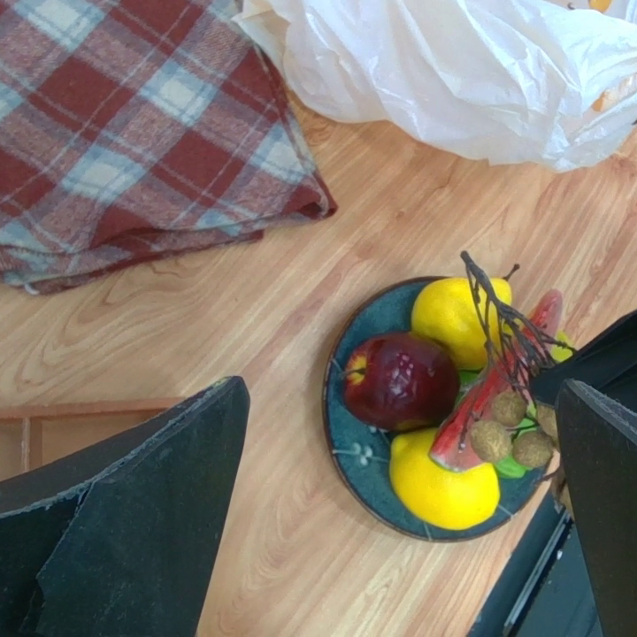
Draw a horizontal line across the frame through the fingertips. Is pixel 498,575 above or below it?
below
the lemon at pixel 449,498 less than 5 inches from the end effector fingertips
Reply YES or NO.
NO
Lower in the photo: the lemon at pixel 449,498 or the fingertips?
the lemon at pixel 449,498
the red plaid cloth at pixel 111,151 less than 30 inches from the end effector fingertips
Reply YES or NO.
YES
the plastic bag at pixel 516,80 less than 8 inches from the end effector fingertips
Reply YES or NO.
NO
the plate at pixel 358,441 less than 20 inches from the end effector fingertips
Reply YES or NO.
YES
